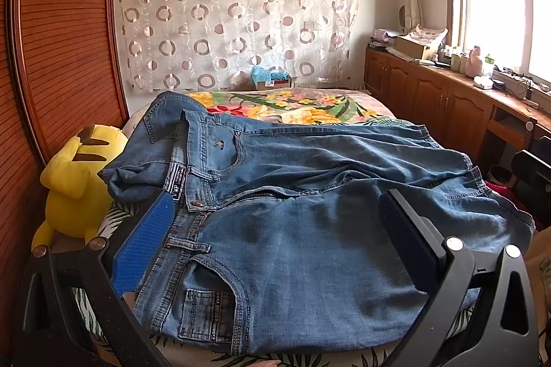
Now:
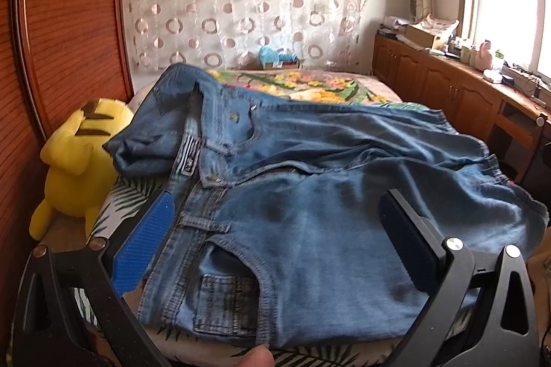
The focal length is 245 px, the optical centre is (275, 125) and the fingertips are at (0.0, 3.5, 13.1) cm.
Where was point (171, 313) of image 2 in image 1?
[158, 322]
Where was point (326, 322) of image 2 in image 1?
[295, 333]
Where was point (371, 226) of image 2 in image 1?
[343, 245]
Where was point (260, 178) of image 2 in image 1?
[239, 202]
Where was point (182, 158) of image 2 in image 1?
[169, 185]
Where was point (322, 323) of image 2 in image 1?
[291, 334]
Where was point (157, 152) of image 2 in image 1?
[146, 180]
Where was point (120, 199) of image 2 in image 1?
[116, 222]
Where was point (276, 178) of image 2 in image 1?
[254, 202]
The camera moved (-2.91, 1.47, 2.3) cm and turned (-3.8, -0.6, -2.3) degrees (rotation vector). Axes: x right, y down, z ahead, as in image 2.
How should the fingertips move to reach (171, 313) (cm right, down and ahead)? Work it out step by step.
Same point in image 1: (158, 322)
Lens distortion: too large to triangulate
Depth by eye ≈ 14.8 cm
Right of the camera ≈ -8.9 cm
Down from the camera ≈ 16.0 cm
From the fingertips = (right, down, depth) − fingertips = (-8.9, 16.0, 14.8) − (0.0, 3.5, 13.1) = (-8.9, 12.5, 1.7) cm
Between the fingers? no
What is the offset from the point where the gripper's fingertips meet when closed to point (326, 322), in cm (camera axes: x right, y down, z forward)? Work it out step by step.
Same point in image 1: (295, 333)
Lens distortion: too large to triangulate
Depth by eye ≈ 14.6 cm
Right of the camera ≈ 4.1 cm
Down from the camera ≈ 15.8 cm
From the fingertips = (right, down, depth) − fingertips = (4.1, 15.8, 14.6) − (0.0, 3.5, 13.1) = (4.1, 12.3, 1.5) cm
Between the fingers? no
